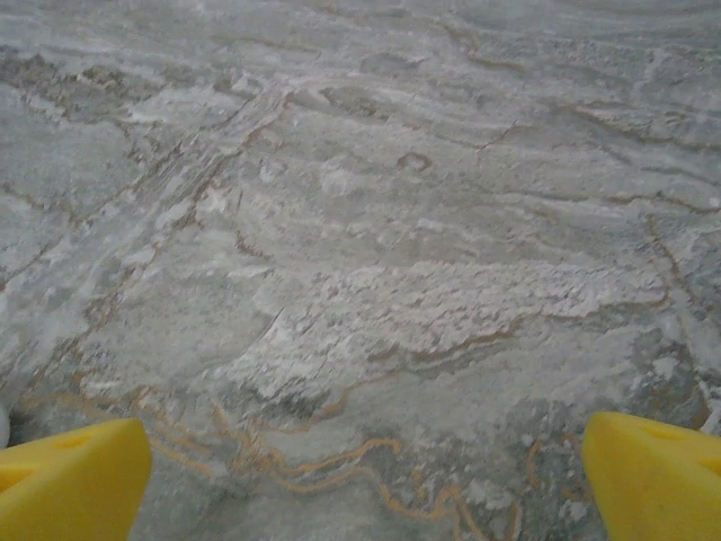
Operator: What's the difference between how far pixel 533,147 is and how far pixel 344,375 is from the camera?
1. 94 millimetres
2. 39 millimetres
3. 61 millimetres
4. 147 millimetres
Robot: 3
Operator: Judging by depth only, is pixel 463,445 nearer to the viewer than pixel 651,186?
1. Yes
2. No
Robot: 1
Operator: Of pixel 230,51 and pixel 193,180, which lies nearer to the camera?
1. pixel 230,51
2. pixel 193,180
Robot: 2
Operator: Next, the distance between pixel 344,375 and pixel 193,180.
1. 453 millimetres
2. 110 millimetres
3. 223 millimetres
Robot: 2
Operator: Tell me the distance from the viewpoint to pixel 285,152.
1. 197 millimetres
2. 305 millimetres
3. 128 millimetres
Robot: 1
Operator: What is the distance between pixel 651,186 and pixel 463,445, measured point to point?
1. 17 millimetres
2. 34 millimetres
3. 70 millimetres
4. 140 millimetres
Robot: 4
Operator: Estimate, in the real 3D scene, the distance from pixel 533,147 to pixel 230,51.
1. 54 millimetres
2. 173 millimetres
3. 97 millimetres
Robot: 2
